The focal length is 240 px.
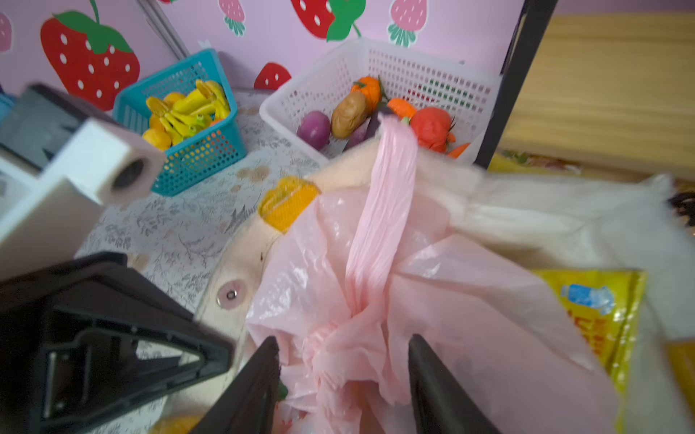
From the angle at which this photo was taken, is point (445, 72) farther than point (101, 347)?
Yes

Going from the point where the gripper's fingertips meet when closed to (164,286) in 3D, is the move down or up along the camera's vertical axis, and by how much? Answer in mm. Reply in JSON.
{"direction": "down", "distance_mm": 69}

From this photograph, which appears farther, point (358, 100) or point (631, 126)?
point (358, 100)

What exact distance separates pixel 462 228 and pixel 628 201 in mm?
84

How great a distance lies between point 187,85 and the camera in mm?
657

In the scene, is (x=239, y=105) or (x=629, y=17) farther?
(x=239, y=105)

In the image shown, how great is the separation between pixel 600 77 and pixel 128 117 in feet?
2.714

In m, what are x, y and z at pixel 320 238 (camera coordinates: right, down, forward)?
(-0.013, 0.014, 0.136)

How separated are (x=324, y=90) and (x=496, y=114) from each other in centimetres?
38.2

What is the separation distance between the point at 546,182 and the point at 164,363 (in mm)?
241

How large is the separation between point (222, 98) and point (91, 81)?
31.6cm

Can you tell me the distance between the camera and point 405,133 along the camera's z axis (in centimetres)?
11.2

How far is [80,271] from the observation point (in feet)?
0.411

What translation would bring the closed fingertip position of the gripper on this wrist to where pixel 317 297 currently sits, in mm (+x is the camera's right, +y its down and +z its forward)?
(-13, -7, 37)

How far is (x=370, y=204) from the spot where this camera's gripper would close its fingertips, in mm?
62

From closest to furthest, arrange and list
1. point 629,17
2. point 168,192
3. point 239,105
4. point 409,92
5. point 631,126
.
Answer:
point 631,126 < point 629,17 < point 409,92 < point 168,192 < point 239,105

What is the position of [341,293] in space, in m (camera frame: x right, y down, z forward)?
(-0.001, 0.041, 0.131)

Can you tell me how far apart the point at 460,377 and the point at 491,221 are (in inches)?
3.76

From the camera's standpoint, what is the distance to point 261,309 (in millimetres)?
140

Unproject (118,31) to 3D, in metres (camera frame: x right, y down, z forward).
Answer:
(-0.544, -0.409, 0.589)

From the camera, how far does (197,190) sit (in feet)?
1.705

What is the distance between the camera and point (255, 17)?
0.552 m

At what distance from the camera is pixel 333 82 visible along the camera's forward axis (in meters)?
0.503

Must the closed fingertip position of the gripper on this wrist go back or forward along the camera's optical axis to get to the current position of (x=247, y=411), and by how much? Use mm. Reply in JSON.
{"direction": "back", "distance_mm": 29}

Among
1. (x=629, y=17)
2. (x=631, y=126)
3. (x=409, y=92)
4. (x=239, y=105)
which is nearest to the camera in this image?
(x=631, y=126)

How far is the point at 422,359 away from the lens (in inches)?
3.08

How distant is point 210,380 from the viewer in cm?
13.3
